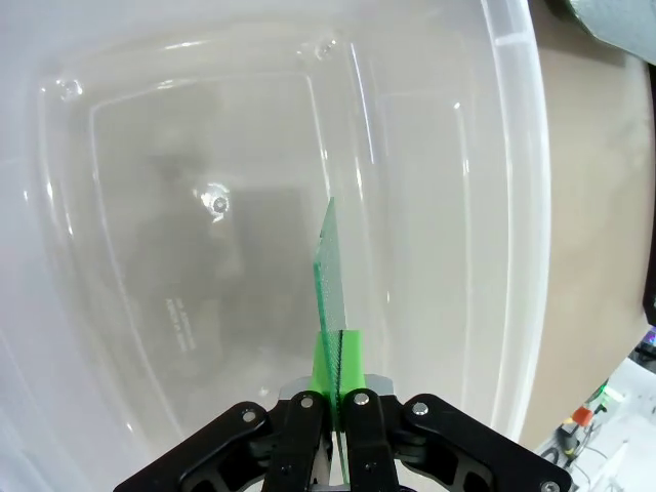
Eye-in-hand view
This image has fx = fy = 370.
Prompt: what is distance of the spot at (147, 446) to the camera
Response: around 7 in

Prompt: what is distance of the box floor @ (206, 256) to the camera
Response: around 7 in

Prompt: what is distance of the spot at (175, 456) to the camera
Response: around 3 in

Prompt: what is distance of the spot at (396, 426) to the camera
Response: around 4 in

